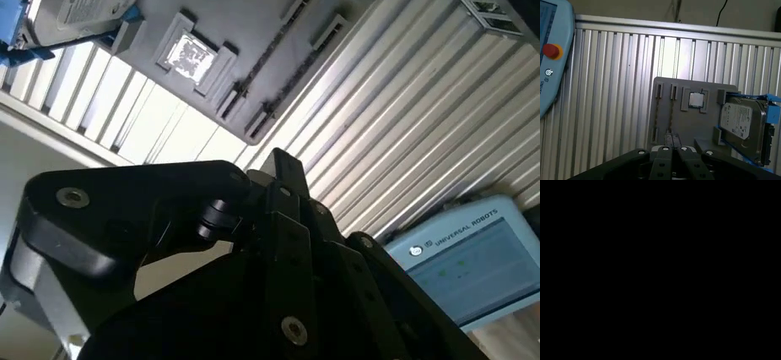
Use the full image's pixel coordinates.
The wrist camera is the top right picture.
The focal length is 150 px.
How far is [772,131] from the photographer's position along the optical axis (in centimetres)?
22.0

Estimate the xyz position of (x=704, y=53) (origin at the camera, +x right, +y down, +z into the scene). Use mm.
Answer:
(109, -94, 367)

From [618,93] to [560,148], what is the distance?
211 millimetres

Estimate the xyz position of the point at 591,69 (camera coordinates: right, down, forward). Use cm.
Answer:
(-17.4, -5.6, 36.9)

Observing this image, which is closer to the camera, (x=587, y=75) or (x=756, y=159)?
(x=756, y=159)

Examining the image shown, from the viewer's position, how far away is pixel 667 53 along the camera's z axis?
0.369 metres

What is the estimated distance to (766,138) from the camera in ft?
0.722

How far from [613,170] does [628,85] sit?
29.7 cm

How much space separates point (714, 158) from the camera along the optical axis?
0.098 metres

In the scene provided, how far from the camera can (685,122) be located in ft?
1.197

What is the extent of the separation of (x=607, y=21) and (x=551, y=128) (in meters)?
0.306

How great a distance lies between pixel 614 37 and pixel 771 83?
409 millimetres

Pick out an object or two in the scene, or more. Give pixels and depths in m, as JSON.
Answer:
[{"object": "light blue teach pendant", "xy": [551, 56], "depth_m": 0.321}, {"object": "grey holder", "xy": [690, 124], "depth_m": 0.365}]

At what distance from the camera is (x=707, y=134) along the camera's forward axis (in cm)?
36.6

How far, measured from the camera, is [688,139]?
366 millimetres

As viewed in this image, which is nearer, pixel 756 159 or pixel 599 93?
pixel 756 159

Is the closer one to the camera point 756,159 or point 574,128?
point 756,159

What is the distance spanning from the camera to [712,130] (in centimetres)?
36.5
